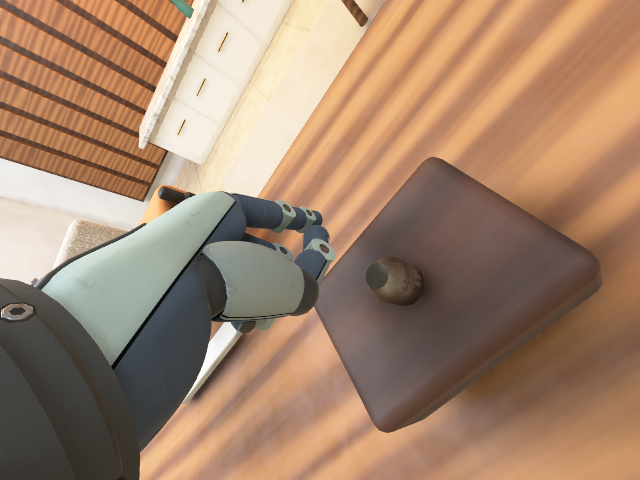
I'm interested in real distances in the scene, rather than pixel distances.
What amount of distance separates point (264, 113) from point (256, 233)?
220.9 cm

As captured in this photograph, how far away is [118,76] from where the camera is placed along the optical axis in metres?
2.836

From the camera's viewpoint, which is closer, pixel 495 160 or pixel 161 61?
pixel 495 160

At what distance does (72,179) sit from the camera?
10.744ft

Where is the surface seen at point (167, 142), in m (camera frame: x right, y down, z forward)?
(-1.562, -0.999, 2.860)

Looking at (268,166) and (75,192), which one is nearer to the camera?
(268,166)

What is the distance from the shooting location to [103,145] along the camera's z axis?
10.469ft

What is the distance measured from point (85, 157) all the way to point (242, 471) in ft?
13.131

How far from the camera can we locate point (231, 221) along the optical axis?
0.101m

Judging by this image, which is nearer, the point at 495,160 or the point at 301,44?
the point at 495,160

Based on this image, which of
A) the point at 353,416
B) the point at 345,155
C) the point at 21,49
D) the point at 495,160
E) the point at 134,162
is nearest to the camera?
the point at 495,160

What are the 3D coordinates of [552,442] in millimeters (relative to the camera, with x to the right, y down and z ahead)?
(126, 110, 152)

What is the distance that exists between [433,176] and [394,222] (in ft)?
0.110

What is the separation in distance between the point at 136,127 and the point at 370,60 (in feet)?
12.159

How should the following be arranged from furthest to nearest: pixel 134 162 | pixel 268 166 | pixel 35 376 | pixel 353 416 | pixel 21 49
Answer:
pixel 134 162
pixel 21 49
pixel 268 166
pixel 353 416
pixel 35 376

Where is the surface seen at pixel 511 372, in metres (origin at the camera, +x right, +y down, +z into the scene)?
(0.118, 0.081, 0.172)

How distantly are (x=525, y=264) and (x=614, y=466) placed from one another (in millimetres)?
115

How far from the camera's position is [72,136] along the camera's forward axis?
2.991 meters

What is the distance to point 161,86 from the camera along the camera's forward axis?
268.3 centimetres

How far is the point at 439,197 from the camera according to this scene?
15.2 cm

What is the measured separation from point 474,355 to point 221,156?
3.064 metres

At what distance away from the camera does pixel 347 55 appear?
170.9 cm

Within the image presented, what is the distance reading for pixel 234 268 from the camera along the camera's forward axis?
0.259 feet
